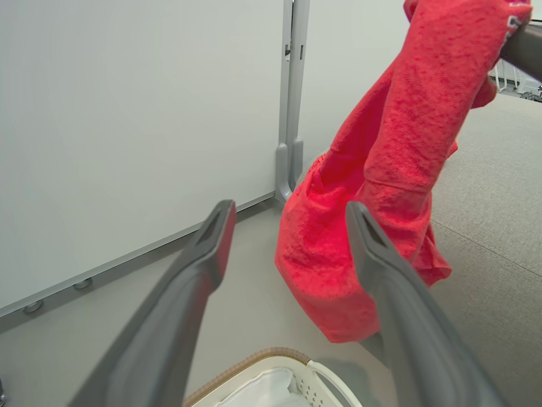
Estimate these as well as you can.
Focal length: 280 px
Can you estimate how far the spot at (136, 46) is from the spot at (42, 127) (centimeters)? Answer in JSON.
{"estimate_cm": 20.7}
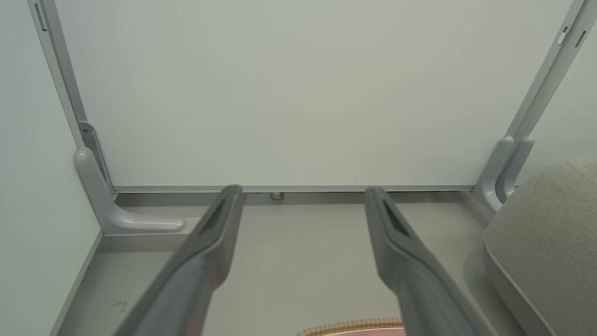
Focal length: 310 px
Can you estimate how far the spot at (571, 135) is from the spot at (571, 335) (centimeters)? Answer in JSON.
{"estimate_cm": 60.4}
